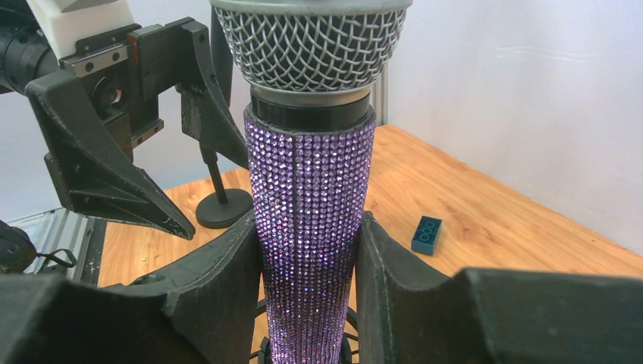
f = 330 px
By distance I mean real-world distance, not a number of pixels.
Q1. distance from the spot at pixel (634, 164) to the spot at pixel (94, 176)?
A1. 0.596 m

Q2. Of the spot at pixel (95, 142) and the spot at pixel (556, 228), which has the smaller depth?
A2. The spot at pixel (95, 142)

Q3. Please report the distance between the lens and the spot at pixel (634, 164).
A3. 0.421 m

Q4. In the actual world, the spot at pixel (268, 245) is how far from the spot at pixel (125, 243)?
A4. 0.576 m

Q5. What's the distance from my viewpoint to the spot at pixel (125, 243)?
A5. 0.577 m

